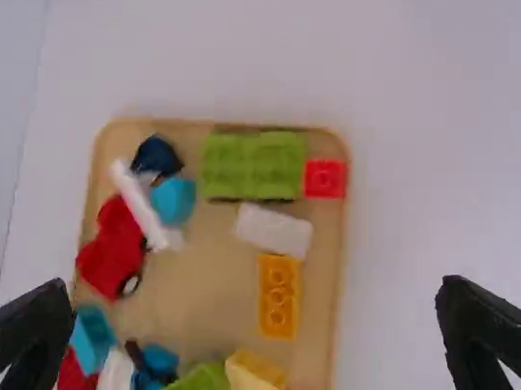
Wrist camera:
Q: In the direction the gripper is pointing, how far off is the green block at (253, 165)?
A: Around 21.7 centimetres.
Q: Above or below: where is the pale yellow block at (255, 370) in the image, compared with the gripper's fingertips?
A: Below.
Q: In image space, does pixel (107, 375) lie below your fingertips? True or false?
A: True.
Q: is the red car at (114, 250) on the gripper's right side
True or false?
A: False.
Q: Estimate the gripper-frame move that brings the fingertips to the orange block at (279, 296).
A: Right: 2.1 centimetres; down: 16.0 centimetres; forward: 15.6 centimetres.
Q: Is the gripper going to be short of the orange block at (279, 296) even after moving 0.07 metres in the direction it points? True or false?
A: True.
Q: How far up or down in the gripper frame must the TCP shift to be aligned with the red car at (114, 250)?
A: Down: 15.9 centimetres.
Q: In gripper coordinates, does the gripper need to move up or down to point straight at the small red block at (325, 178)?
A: Down.
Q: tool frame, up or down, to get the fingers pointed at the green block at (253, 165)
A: Down.
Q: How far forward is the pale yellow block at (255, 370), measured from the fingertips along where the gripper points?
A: Around 12.6 centimetres.
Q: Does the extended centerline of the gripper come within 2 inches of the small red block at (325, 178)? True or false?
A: False.
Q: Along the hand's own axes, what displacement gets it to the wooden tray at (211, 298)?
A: Left: 4.0 centimetres; down: 19.2 centimetres; forward: 18.5 centimetres.
